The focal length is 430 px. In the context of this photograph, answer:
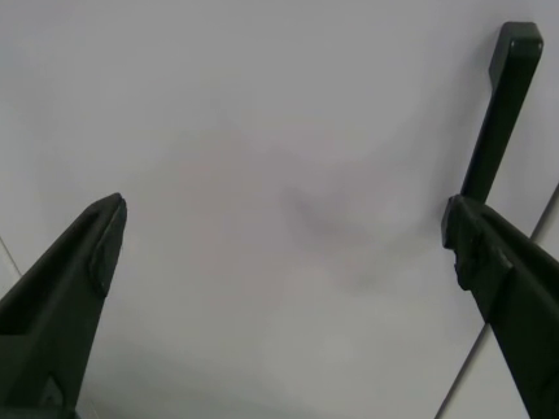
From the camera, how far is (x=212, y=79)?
21.5cm

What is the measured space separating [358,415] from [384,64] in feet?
0.979

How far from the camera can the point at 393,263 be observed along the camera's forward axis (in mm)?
252

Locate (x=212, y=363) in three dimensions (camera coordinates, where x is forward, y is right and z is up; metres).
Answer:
(0.388, -0.063, -0.143)

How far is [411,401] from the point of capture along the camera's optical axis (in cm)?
32.8

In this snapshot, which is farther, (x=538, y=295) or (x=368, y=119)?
(x=368, y=119)

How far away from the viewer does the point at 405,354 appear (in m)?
0.297

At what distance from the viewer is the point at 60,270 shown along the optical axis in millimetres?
90

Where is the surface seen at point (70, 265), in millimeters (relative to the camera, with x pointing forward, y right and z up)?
(91, -46, -12)

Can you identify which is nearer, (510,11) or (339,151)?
(510,11)

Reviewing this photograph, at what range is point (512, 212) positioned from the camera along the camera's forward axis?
0.210 metres

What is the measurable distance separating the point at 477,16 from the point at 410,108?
0.044 m

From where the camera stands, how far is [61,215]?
0.318 m

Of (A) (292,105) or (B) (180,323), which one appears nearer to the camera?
(A) (292,105)

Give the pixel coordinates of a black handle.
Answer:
[499,108]

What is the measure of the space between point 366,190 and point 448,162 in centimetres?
4.2

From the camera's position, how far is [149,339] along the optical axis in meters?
0.397

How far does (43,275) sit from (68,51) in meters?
0.185
